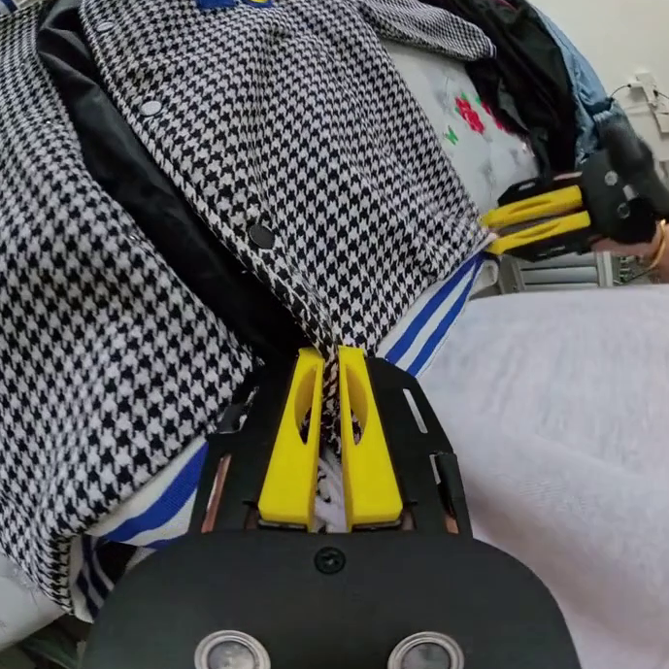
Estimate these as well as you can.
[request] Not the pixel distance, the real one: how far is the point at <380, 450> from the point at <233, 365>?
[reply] Around 4.3 in
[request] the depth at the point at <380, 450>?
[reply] Around 2.9 in
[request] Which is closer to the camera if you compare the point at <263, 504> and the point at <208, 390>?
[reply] The point at <263, 504>
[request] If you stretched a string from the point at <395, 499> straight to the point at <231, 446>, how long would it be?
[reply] Around 1.9 in
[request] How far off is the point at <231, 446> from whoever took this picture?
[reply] Around 2.9 in
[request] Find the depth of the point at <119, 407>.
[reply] Around 4.6 in
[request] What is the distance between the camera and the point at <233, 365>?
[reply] Around 6.1 in
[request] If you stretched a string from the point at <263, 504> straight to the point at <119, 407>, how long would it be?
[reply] Around 4.5 in
